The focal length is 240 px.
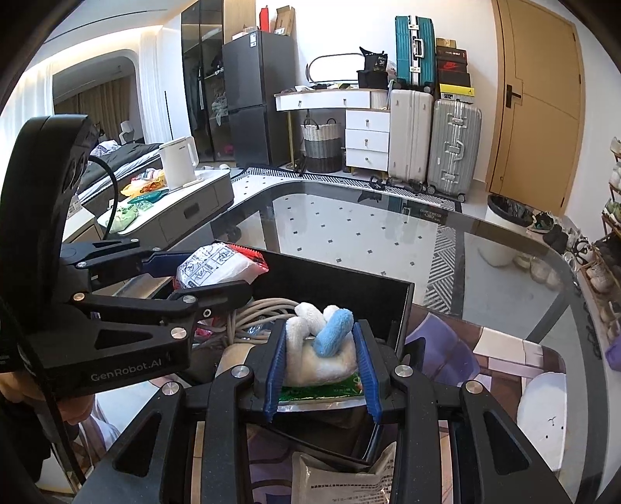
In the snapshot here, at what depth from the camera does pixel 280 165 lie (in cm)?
215.9

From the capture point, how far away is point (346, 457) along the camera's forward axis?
0.247ft

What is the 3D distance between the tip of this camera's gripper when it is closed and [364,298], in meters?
0.055

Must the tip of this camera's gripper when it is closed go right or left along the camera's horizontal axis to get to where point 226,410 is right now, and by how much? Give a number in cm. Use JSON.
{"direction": "left", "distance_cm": 2.9}

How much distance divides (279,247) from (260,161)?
6.925ft

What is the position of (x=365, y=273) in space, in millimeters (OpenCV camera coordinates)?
(30, 3, 163)

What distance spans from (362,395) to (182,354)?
8.9 cm

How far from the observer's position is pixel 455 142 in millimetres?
1268

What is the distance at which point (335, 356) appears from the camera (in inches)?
4.23

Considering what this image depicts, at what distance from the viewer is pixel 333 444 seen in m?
0.133

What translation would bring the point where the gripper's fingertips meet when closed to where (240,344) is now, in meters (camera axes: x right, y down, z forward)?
(-0.051, 0.010, 0.005)

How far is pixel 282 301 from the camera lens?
0.162 metres

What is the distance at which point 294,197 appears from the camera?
1.592ft

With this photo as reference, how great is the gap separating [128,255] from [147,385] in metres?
0.129

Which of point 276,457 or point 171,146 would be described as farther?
point 171,146

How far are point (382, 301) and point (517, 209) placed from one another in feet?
3.933

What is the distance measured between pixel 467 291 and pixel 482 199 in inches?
72.40

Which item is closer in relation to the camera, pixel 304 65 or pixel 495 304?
pixel 495 304

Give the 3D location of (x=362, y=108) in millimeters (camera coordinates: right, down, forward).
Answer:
(297, -1190, 1459)

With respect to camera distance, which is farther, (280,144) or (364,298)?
(280,144)

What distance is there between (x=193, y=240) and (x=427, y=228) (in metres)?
0.396

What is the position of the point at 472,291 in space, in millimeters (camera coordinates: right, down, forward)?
(185, 28, 252)

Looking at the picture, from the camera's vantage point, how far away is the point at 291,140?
2.040 meters

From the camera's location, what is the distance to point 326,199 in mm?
471

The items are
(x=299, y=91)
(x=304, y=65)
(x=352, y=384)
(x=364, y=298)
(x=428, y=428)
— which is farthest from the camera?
(x=304, y=65)

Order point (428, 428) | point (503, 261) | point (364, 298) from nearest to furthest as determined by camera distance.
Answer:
point (428, 428) → point (364, 298) → point (503, 261)

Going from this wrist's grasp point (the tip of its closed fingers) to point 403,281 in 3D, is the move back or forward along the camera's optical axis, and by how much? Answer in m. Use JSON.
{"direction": "forward", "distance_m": 0.024}
